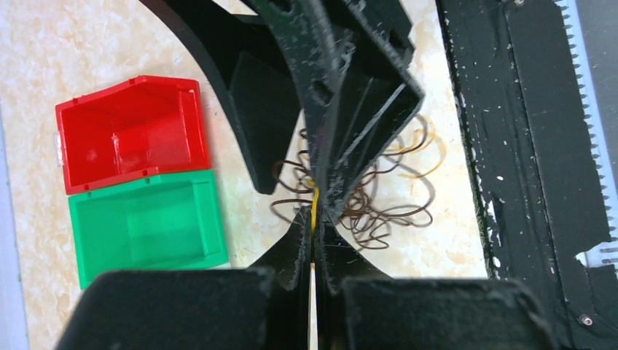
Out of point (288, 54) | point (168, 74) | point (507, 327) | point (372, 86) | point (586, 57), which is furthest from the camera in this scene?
point (168, 74)

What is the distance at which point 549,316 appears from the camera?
1.114 ft

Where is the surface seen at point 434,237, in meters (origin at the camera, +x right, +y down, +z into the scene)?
(0.143, 0.074, 0.372)

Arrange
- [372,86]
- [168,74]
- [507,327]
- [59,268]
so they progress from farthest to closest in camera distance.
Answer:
[59,268]
[168,74]
[372,86]
[507,327]

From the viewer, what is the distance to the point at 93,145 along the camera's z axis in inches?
17.22

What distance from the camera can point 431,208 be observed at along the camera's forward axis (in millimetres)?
373

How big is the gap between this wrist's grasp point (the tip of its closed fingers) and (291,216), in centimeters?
26.7

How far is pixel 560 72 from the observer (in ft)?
1.105

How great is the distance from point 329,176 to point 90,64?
20.92 inches

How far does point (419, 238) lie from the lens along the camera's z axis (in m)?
0.375

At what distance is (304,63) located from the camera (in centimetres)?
9.9

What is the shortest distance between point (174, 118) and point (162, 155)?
57mm

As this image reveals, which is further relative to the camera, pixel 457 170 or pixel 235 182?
pixel 235 182

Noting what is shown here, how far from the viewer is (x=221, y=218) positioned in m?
0.405

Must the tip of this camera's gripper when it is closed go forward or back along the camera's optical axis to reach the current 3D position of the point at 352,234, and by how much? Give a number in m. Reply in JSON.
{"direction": "forward", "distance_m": 0.245}

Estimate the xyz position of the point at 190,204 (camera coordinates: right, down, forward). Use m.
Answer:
(-0.174, 0.042, 0.443)

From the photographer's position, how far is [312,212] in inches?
5.19

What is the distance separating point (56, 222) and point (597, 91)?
755mm

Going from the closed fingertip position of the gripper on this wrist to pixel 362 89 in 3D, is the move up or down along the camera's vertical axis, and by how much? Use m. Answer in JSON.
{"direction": "up", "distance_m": 0.056}

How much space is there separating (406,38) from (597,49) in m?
0.334

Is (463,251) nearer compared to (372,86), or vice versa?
(372,86)

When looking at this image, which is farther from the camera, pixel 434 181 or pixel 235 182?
pixel 235 182

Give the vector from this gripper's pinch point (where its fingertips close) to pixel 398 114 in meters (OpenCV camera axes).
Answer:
(0.039, -0.048, -0.002)

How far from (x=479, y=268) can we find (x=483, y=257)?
0.047 ft

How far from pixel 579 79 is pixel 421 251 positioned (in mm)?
252

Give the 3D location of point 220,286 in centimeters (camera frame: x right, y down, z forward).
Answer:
(-1.0, 1.2, 3.3)

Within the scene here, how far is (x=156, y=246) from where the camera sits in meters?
0.454
